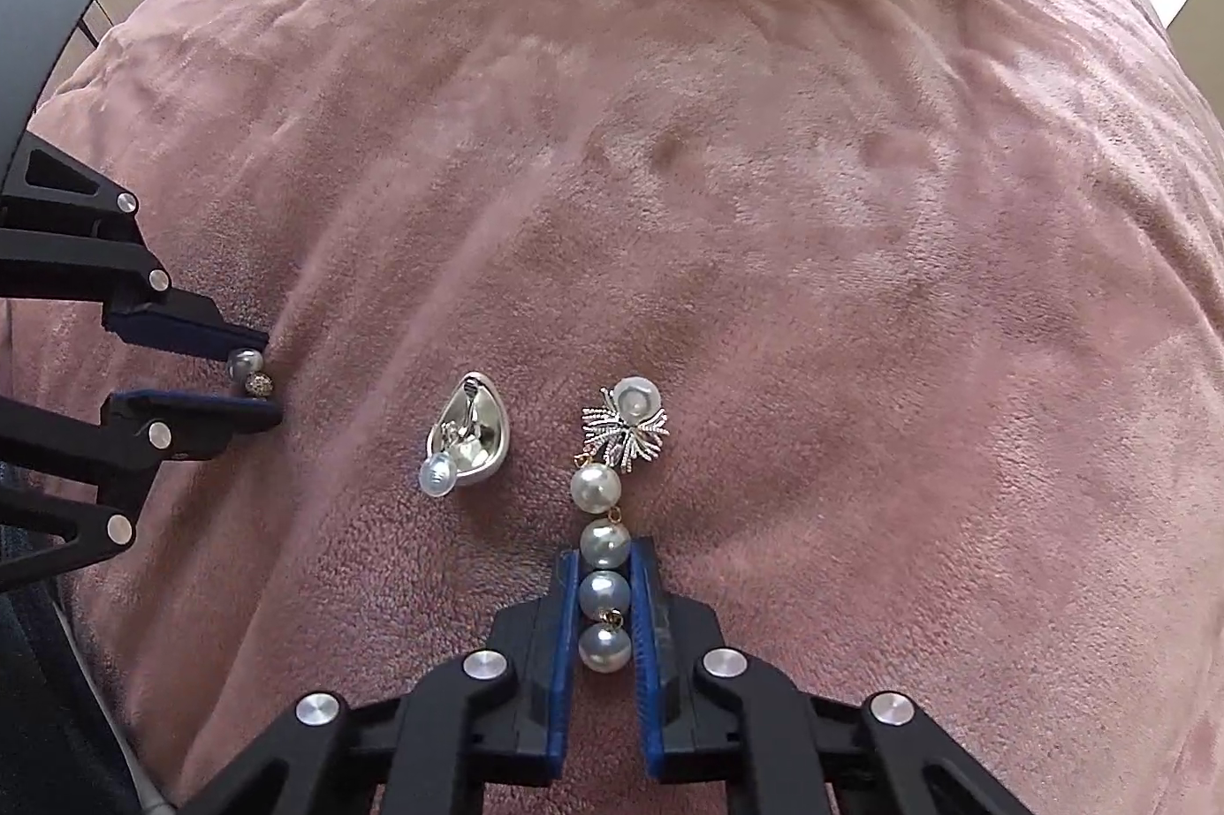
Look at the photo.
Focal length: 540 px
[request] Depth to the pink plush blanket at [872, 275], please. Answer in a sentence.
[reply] Measured from the camera, the pink plush blanket is 134 mm away.
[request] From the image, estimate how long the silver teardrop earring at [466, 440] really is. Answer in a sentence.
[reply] The longest visible dimension of the silver teardrop earring at [466, 440] is 28 mm.
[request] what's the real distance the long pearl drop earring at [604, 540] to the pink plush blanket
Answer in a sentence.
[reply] The distance of the long pearl drop earring at [604, 540] from the pink plush blanket is about 101 mm.
